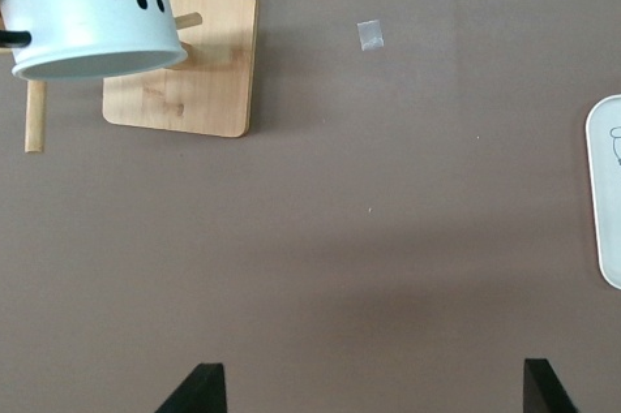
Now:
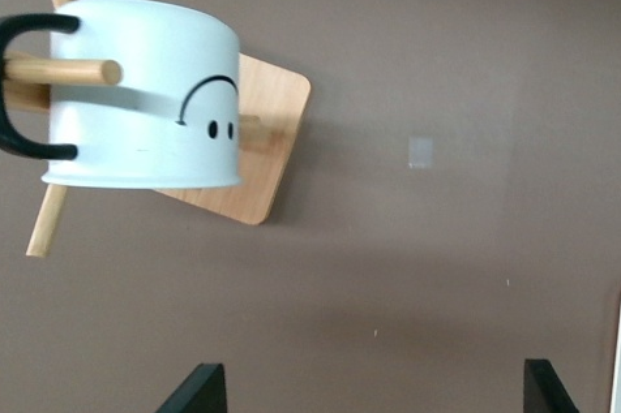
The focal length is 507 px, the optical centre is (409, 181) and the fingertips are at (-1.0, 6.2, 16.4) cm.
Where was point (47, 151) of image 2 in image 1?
[5, 36]
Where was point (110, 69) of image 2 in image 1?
out of view
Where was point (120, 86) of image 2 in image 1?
out of view
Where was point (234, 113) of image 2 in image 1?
out of view
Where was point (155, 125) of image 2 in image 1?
[88, 0]
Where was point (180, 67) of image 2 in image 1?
out of view
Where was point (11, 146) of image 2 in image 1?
out of view
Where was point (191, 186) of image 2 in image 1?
[135, 53]
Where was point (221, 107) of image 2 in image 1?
out of view
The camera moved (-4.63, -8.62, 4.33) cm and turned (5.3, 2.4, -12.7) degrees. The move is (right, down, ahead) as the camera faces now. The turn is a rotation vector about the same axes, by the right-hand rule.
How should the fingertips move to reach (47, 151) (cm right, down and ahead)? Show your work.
Same point in image 1: (5, 36)
Lens distortion: small
Corrected for the turn = (5, 36) rotated by (-5.3, -2.4, 12.7) degrees = (20, -6)
Shift in y = -6 − 151 = -157 px
Pixels from centre = -6 − 181 = -187 px
Depth = (focal length × move down − pixels from centre × move ahead) ÷ shift = (507 × (-8.62) − (-187) × 4.33) ÷ (-157) = (-4370.34 − (-809.71)) ÷ (-157) = -3560.63 ÷ (-157) = 22.7 cm
Right of the camera ≈ -16.4 cm
Down from the camera ≈ -1.4 cm
From the fingertips = (right, down, depth) − fingertips = (-16.4, -1.4, 22.7) − (-1.0, 6.2, 16.4) = (-15.4, -7.6, 6.3) cm
If I closed now, would that point be between the fingertips? no
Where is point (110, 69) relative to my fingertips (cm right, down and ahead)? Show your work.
Same point in image 1: out of view, so can't triangulate
Depth by eye ≈ 18.8 cm
Right of the camera = (x − centre x) × depth ÷ focal length = (110 − 409) × 18.8 ÷ 507 = -11.1 cm
Down from the camera = (y − centre y) × depth ÷ focal length = (69 − 181) × 18.8 ÷ 507 = -4.2 cm
From the fingertips = (right, down, depth) − fingertips = (-11.1, -4.2, 18.8) − (-1.0, 6.2, 16.4) = (-10.1, -10.4, 2.4) cm
If I closed now, would that point be between the fingertips? no
